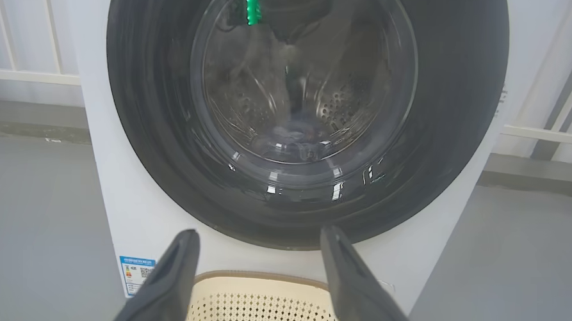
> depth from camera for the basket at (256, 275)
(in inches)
That's 20.0 inches.
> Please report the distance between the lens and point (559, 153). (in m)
Close to 1.322 meters.
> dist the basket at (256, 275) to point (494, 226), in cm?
My estimate is 84.6 centimeters.
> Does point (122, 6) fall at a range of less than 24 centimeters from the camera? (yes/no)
no
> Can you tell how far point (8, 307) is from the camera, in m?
0.508 meters.
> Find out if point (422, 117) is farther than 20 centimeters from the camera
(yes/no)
yes
